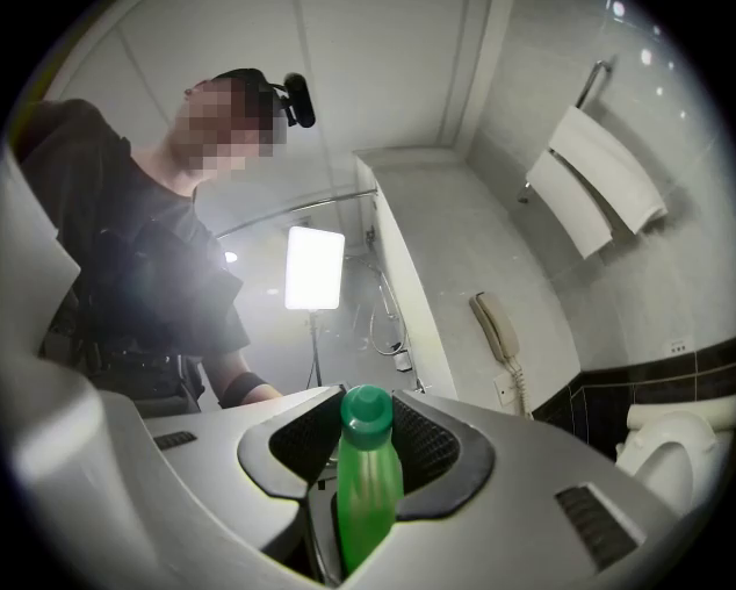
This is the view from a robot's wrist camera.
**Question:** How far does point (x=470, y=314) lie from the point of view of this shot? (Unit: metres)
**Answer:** I'd say 0.509m.

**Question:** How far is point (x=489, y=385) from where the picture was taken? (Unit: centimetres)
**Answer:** It's roughly 42.5cm from the lens.

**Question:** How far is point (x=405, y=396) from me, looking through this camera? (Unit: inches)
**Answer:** About 3.5in from the camera.

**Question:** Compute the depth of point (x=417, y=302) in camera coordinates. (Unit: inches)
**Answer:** Estimated at 24.8in.

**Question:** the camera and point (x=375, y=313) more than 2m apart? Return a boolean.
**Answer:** false

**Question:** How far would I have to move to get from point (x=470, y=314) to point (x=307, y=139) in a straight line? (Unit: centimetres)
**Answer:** approx 101.2cm

